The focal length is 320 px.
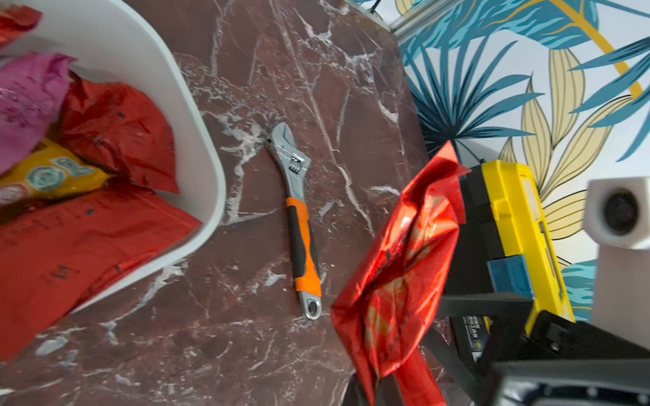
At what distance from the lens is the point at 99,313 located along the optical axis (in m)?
0.23

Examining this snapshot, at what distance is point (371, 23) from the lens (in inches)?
24.77

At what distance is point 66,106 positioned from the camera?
8.35 inches

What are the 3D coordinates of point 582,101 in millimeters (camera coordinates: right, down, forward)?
(473, -175, 522)

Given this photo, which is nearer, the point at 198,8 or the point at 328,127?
the point at 198,8

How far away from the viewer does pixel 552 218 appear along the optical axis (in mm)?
567

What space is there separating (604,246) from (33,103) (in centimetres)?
30.5

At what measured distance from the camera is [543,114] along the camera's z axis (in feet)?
1.86

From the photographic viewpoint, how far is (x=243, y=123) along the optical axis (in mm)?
346

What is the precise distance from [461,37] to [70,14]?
2.216 feet

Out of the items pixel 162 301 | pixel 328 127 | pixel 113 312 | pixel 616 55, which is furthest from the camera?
pixel 616 55

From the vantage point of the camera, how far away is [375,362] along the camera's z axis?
0.09 m

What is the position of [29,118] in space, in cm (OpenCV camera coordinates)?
(-15.1, -4.1, 19.0)

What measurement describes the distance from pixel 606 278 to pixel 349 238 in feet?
0.97

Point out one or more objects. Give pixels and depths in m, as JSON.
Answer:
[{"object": "red tea bag", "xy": [402, 275], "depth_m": 0.094}, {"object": "yellow toolbox", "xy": [515, 217], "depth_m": 0.465}, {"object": "orange-handled wrench", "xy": [300, 221], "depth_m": 0.348}]

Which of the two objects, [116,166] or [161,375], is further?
[161,375]

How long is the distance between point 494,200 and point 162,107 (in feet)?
1.48

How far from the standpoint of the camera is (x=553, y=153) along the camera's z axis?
558 mm
